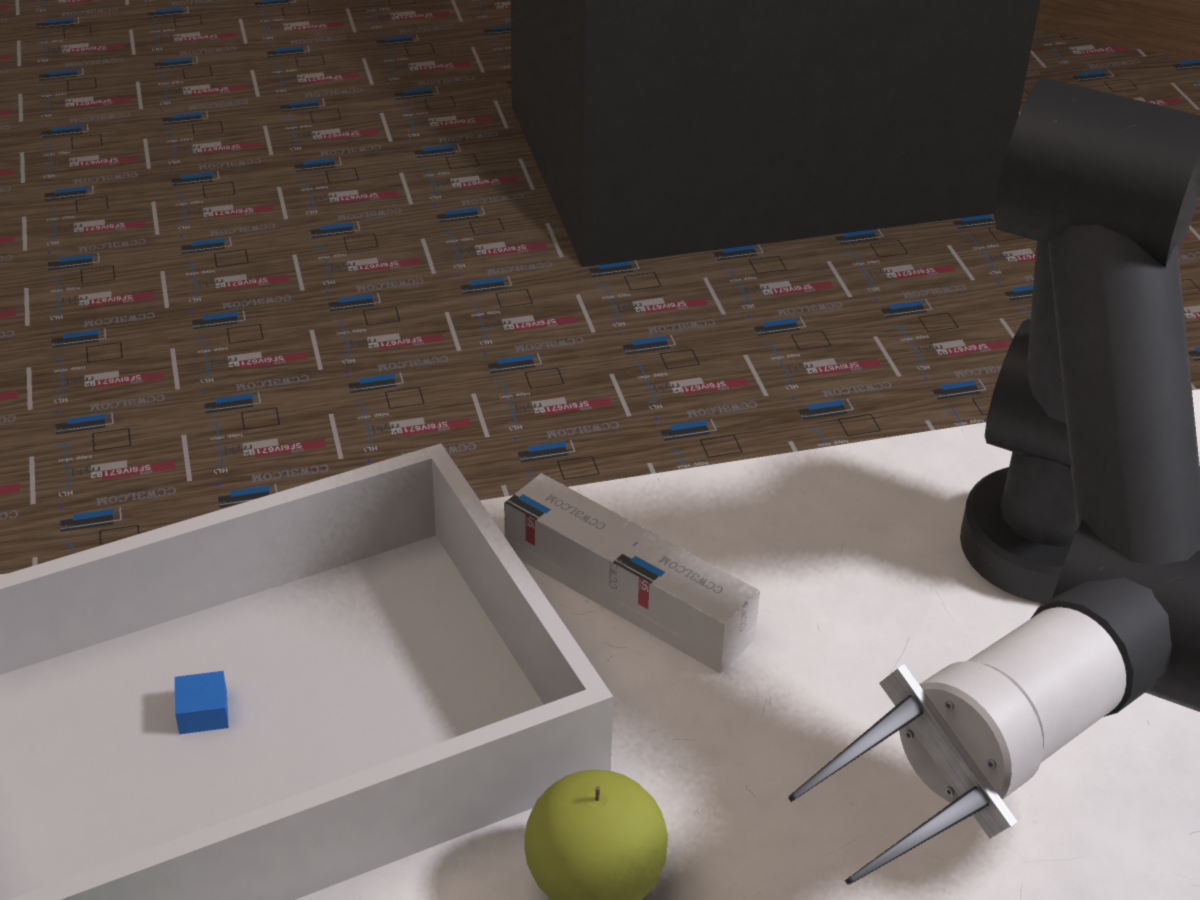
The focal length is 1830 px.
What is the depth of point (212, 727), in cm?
115.3
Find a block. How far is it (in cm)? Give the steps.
Position in the image: (201, 702)
Edge pixels: (197, 674), (204, 730)
Size in the image = sqrt((204 - 197)^2 + (730 - 674)^2) = 56 px
Actual size ≈ 3.6 cm
Distance from the camera = focal length * actual size / size in the image = 1830 * 3.6 / 56 = 117.6 cm
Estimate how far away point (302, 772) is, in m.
1.13
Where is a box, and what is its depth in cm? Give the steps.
Position in the image: (632, 572)
Edge pixels: (508, 500), (753, 639)
Size in the image = sqrt((753 - 508)^2 + (639 - 500)^2) = 282 px
Actual size ≈ 19.4 cm
Distance from the camera = focal length * actual size / size in the image = 1830 * 19.4 / 282 = 125.9 cm
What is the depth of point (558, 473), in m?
2.77
